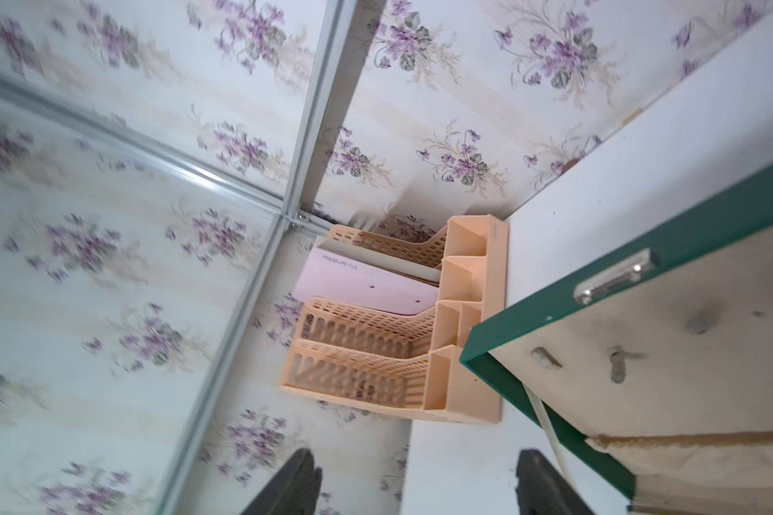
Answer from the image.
Question: Should you shift left or right to be lined up with the pink notebook at <336, 278>?
Answer: left

Question: I'd like the distance from the camera to the pink notebook at <336, 278>.
Answer: approx. 524 millimeters

